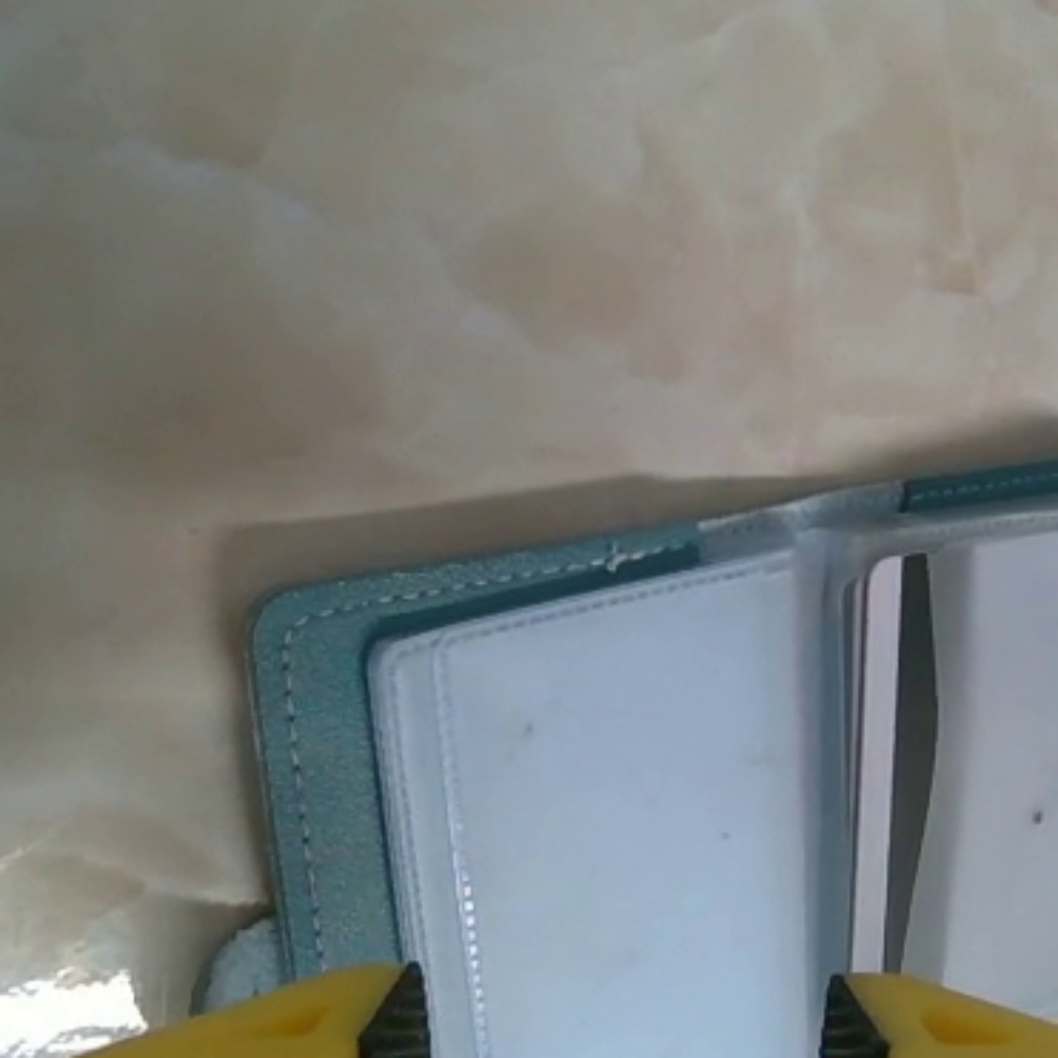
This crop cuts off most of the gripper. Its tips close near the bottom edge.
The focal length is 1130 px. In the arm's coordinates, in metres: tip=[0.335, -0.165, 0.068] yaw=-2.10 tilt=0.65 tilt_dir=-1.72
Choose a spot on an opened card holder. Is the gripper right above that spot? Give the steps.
Opened card holder: pixel (637, 862)
Spot straight below the gripper: (400, 835)
Gap right in the image ≈ 0.032 m
Gap up in the image ≈ -0.010 m
Image right, in the arm's axes = (cos(yaw), sin(yaw)) = (cos(-2.10), sin(-2.10)) = (-0.505, -0.863)
Image up, in the arm's axes = (-sin(yaw), cos(yaw)) = (0.863, -0.505)
Move = gap right · image right + gap up · image up = 0.032 · (-0.505, -0.863) + (-0.010) · (0.863, -0.505) = (-0.025, -0.023) m
Goal = tip + move = (0.335, -0.165) + (-0.025, -0.023) = (0.310, -0.188) m
Distance to move = √((-0.025)² + (-0.023)²) = 0.034 m
Lined up (within 0.02 m)? 0.034 ≥ 0.02, so no
